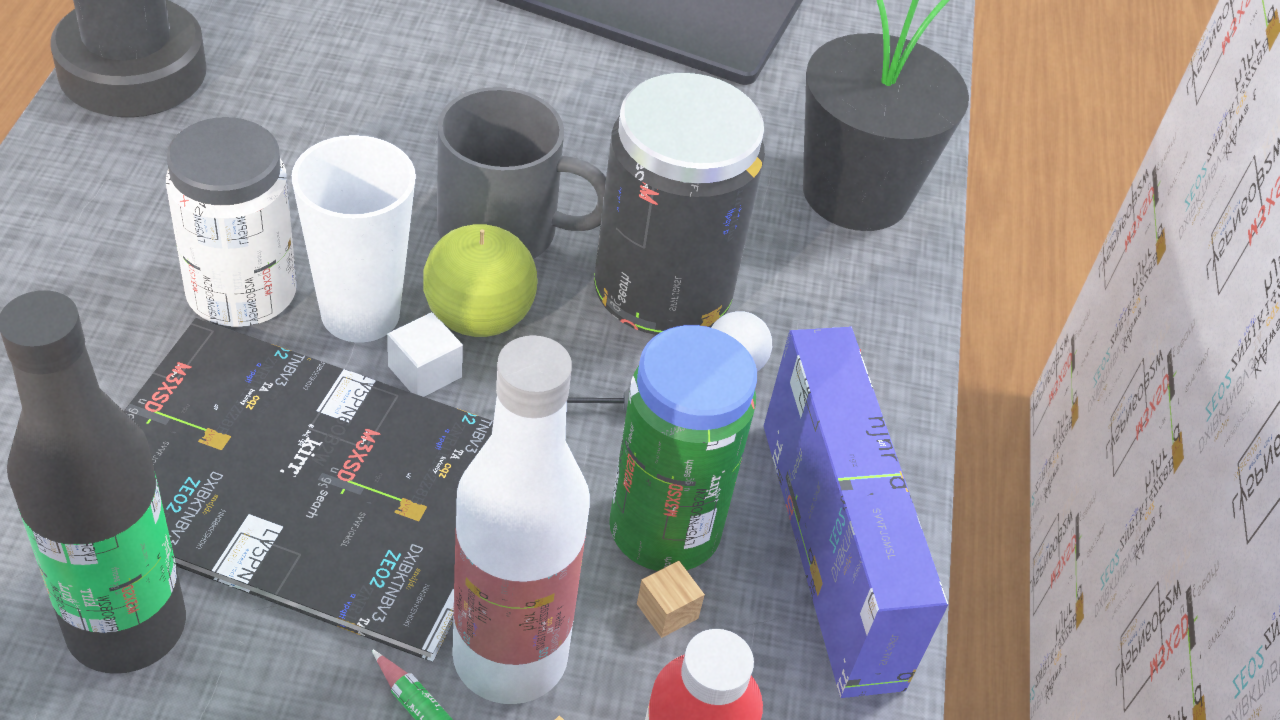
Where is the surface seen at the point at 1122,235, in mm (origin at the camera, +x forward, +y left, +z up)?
(1595, -510, 132)

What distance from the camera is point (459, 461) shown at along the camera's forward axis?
0.849m

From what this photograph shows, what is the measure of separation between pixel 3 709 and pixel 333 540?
17.9 cm

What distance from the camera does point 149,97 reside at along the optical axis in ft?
3.303

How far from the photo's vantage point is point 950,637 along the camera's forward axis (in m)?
1.627

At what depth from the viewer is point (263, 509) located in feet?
2.671

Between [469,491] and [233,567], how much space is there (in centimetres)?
19.2

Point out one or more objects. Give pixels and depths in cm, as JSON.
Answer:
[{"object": "block", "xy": [425, 355], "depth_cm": 86.8}, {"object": "mug", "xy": [507, 191], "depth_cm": 91.5}]

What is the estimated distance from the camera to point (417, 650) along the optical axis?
0.775m

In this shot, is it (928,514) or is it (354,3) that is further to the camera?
(354,3)

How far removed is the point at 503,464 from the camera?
642 millimetres

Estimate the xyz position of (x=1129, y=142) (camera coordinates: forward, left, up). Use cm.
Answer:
(221.8, -72.0, 32.0)

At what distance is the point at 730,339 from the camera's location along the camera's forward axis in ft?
2.469

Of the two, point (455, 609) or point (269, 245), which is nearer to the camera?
point (455, 609)

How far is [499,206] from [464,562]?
0.299 metres

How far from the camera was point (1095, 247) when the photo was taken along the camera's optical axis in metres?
2.060

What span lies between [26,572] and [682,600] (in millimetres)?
342

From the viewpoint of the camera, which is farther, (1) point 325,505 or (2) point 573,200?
(2) point 573,200
